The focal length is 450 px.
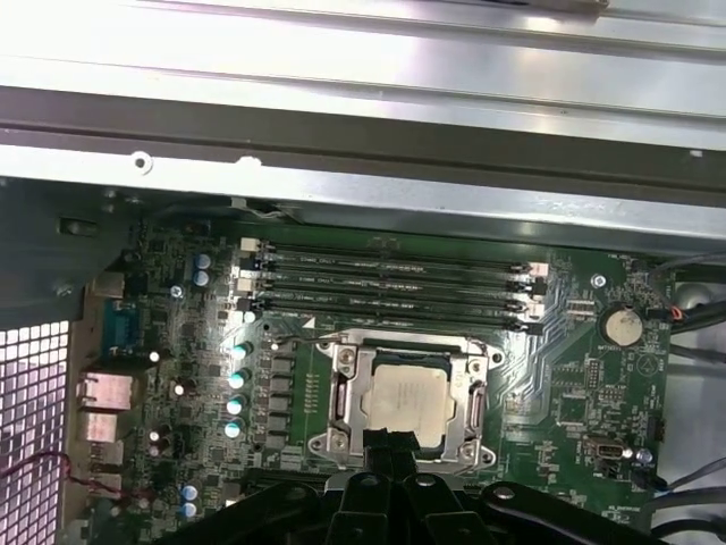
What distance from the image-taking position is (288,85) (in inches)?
10.67

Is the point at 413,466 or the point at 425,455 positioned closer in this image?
the point at 413,466

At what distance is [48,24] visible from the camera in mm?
265

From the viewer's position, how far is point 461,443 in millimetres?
244

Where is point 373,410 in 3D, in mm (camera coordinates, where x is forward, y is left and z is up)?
(242, -6, -71)

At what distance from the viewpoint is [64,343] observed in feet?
0.68

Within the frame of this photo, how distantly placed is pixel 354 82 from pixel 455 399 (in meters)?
0.19

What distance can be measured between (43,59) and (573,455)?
389 mm

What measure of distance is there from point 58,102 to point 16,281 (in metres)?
0.09

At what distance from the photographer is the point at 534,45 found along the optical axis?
27.1 cm

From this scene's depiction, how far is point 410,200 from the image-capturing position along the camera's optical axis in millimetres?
97

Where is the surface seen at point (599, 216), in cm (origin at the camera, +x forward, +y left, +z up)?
(9.8, -5.2, 1.4)

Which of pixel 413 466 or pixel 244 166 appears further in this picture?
pixel 413 466

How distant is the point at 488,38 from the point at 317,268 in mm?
175

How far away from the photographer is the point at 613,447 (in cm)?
24.1

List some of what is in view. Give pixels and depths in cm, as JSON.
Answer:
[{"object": "cpu", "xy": [408, 395], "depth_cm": 24.2}]

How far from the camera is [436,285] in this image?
248 mm
